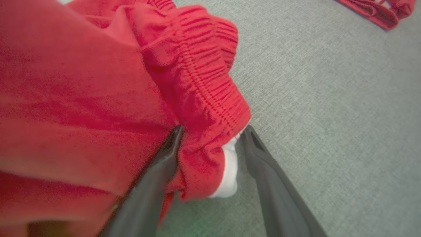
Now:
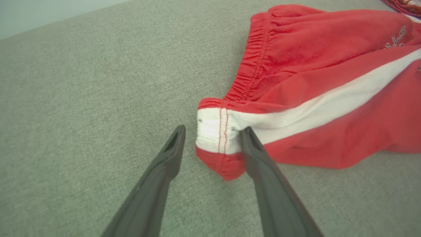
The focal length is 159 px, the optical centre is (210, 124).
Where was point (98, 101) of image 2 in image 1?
out of view
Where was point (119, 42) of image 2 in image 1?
out of view
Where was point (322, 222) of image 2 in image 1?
out of view
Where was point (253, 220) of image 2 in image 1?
out of view
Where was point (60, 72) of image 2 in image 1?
out of view
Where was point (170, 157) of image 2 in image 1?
on the gripper
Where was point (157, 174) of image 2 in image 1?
on the gripper
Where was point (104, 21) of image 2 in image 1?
out of view
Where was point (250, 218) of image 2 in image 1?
out of view
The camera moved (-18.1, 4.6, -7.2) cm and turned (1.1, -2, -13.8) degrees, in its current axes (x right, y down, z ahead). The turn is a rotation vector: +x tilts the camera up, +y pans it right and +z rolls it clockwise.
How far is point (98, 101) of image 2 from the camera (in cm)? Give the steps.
In image 1: out of view, so can't triangulate
Depth by eye ≈ 14.6 cm
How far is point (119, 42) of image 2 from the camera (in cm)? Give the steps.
In image 1: out of view, so can't triangulate
Depth by eye ≈ 18.3 cm
